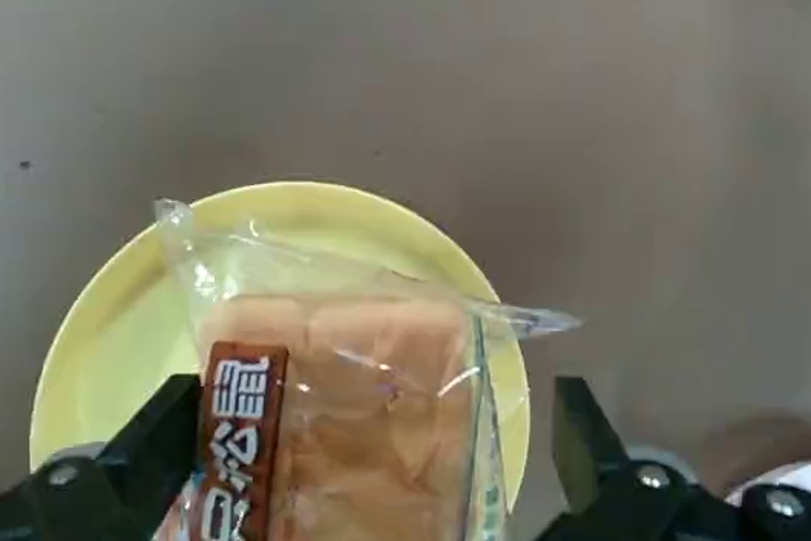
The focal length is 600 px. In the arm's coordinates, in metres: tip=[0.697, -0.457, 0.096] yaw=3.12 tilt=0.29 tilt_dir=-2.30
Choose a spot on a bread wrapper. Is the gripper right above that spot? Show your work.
Bread wrapper: pixel (344, 324)
Going straight down, the gripper lands at: (382, 385)
Error right in the image ≈ -0.011 m
Error up in the image ≈ 0.018 m
Image right, in the arm's axes = (cos(yaw), sin(yaw)) = (cos(3.12), sin(3.12)) = (-1.000, 0.022)
Image up, in the arm's axes = (-sin(yaw), cos(yaw)) = (-0.022, -1.000)
Move = error right × image right + error up × image up = -0.011 × (-1.000, 0.022) + 0.018 × (-0.022, -1.000) = (0.011, -0.018) m
Target = tip + move = (0.697, -0.457) + (0.011, -0.018) = (0.708, -0.475) m
Distance to move = √(0.011² + (-0.018)²) = 0.021 m
Lined up (within 0.02 m)? 0.021 ≥ 0.02, so no
